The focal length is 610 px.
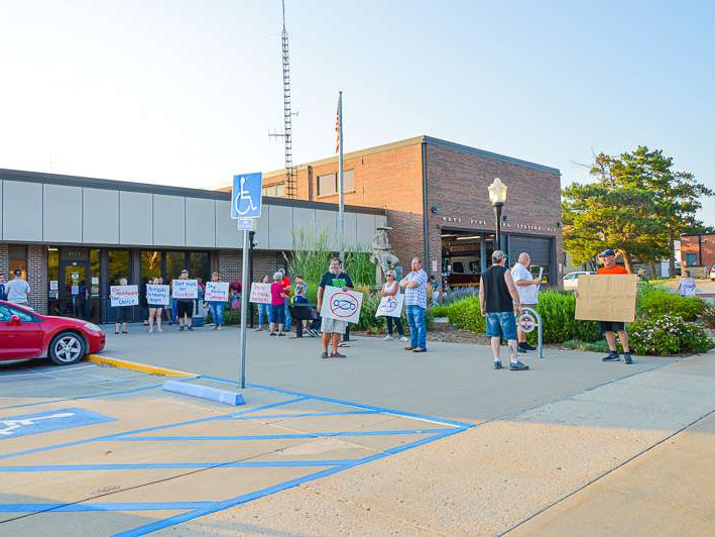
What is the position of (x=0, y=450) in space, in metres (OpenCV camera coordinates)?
(-3.31, 1.69, 5.69)

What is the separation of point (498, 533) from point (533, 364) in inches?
268

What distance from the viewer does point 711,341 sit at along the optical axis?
11688 millimetres

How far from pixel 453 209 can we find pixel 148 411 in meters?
25.2

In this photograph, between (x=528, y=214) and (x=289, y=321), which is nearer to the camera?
(x=289, y=321)

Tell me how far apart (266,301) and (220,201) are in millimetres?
7601

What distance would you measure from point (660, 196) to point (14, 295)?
51.0 metres

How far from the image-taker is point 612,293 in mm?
10313

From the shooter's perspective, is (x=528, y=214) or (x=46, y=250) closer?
(x=46, y=250)

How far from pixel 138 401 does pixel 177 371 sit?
7.29 feet

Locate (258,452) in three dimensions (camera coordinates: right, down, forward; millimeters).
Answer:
(-883, 1645, 5449)

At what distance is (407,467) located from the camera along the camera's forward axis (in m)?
4.91

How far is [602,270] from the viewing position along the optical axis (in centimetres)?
1090

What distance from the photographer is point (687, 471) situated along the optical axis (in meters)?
4.70

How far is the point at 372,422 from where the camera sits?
6463 mm

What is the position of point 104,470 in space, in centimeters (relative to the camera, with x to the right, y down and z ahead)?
(-207, 165, 500)

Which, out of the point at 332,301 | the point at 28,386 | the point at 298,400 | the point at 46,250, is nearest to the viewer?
the point at 298,400

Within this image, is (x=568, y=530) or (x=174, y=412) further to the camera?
(x=174, y=412)

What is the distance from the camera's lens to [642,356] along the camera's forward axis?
11.0 m

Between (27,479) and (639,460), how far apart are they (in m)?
4.92

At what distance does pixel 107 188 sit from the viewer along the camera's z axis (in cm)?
2080

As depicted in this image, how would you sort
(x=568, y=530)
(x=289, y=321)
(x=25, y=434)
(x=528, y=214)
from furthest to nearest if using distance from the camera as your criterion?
(x=528, y=214)
(x=289, y=321)
(x=25, y=434)
(x=568, y=530)

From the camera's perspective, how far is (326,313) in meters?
11.2
